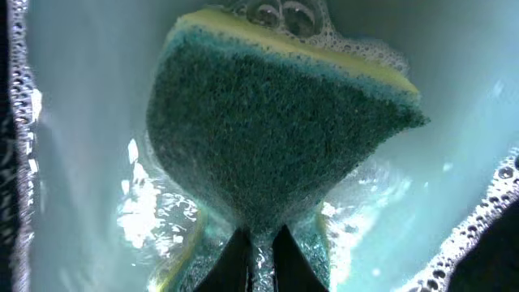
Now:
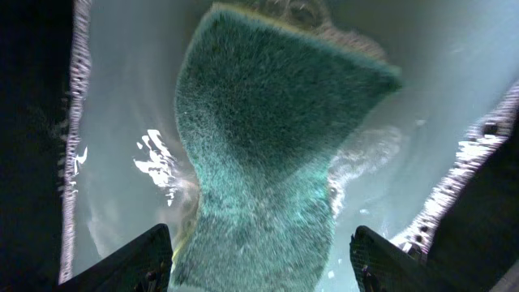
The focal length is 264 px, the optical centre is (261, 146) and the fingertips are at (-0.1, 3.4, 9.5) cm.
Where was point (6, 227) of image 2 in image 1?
out of view
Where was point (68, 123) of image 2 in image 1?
[14, 156]
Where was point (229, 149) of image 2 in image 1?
[214, 191]
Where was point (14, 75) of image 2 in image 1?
out of view
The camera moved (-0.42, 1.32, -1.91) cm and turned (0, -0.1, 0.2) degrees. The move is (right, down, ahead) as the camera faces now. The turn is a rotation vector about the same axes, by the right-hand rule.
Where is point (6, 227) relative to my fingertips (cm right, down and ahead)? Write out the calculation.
Same point in image 1: out of view, so can't triangulate
Depth ≈ 10.4 cm
Right of the camera ≈ -10.2 cm
Down from the camera ≈ 3.2 cm
From the fingertips = (right, down, depth) - fingertips = (-10.2, 3.2, 10.4) - (-0.1, 3.4, 9.5) = (-10.1, -0.2, 0.9) cm
Between the fingers? no
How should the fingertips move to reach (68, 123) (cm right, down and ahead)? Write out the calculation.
Same point in image 1: (14, 156)
Lens distortion: small
With the camera's turn undone = (14, 156) rotated by (0, 0.1, -0.2) degrees = (15, 157)
Disparity in x = 15 - 68 = -53 px
Pixels from centre = 15 - 261 = -246 px
Depth = (focal length * move right - pixels from centre * move ahead) / disparity = (264 * (-0.42) - (-246) * (-1.91)) / (-53) = (-110.88 - 469.86) / (-53) = -580.74 / (-53) = 11.0 cm
Right of the camera = (x - centre x) * depth / focal length = (68 - 261) * 11.0 / 264 = -8.0 cm
Down from the camera = (y - centre y) * depth / focal length = (123 - 146) * 11.0 / 264 = -1.0 cm
From the fingertips = (right, down, depth) - fingertips = (-8.0, -1.0, 11.0) - (-0.1, 3.4, 9.5) = (-7.9, -4.4, 1.5) cm
Between the fingers? no
